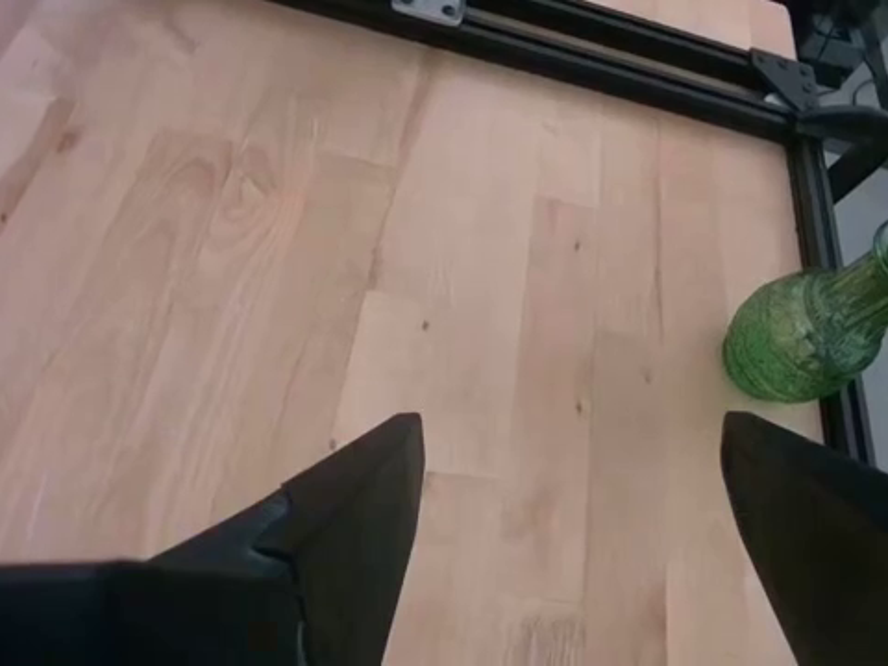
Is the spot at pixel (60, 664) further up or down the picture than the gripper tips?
In the picture, the spot at pixel (60, 664) appears further down.

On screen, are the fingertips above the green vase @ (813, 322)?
No.

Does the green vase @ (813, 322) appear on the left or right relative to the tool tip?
Easy: right.

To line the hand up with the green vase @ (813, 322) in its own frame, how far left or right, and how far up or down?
Go 6.0 in right and 2.1 in down.

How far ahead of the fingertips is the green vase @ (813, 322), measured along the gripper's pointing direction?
Still 8.4 in.

